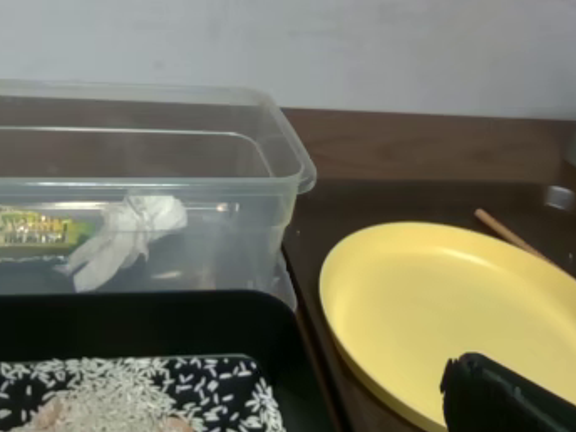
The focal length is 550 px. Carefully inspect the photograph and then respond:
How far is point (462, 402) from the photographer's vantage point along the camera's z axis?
91 mm

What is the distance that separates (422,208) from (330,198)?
7.8 cm

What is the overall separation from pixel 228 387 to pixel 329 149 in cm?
31.4

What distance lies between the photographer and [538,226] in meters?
0.480

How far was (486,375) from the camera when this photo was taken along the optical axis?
87mm

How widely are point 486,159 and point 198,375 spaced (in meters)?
0.413

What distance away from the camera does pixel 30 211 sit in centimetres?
25.1

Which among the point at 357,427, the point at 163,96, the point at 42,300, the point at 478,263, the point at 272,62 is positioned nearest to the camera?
the point at 42,300

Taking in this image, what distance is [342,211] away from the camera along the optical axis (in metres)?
0.451

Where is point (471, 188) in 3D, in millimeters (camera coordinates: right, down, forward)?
(159, -25, 507)

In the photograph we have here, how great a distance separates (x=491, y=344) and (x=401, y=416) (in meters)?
0.089

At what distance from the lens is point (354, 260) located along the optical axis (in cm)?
37.8

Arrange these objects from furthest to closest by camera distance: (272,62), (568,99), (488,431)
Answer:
1. (568,99)
2. (272,62)
3. (488,431)

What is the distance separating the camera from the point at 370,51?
60.8cm

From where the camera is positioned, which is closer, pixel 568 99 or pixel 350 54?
pixel 350 54

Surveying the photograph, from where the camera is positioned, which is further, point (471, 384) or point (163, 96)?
point (163, 96)

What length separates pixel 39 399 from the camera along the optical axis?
25.6cm

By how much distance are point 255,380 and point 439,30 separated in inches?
18.46

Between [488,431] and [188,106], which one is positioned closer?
[488,431]

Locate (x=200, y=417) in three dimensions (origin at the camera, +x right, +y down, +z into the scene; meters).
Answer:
(-0.044, 0.099, 0.267)

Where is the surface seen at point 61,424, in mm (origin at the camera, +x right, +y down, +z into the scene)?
(-107, 99, 247)

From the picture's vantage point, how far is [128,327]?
28.1 cm

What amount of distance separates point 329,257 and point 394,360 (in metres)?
0.076
